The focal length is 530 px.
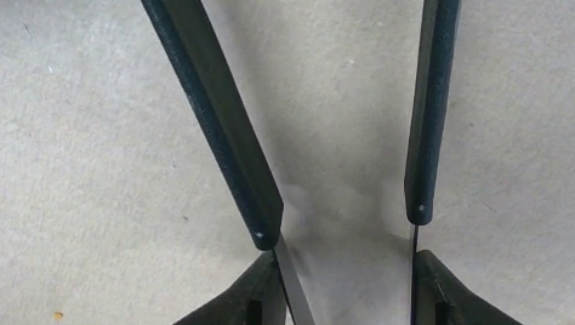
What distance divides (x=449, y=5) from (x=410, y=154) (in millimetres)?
37

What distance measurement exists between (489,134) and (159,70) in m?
0.08

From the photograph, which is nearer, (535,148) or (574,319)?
(535,148)

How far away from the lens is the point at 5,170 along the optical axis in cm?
14.9

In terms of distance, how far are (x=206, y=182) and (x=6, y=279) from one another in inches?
2.85

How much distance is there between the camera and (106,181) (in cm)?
14.8

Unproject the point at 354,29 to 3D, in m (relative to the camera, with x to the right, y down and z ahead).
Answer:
(0.016, -0.031, 0.123)

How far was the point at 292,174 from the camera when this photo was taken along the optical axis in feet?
0.46

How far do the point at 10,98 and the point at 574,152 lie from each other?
0.14 meters

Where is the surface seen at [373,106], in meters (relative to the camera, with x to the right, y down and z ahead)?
(0.022, -0.014, 0.131)

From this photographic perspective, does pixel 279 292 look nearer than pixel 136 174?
Yes

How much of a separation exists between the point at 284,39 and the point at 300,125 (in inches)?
0.85

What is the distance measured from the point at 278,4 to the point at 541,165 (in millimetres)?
79

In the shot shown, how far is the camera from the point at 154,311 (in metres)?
0.17

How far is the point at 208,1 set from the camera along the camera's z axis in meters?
0.12

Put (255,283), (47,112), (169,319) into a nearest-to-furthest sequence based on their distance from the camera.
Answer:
(255,283) < (47,112) < (169,319)

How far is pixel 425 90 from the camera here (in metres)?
0.12

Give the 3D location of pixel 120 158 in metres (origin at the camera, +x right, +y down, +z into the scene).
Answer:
(-0.043, -0.001, 0.144)

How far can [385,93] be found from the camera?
12.9 cm

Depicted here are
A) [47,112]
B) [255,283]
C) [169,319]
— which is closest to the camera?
[255,283]

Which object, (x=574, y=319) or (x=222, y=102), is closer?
(x=222, y=102)

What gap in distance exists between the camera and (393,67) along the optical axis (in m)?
0.13

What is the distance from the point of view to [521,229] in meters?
0.14
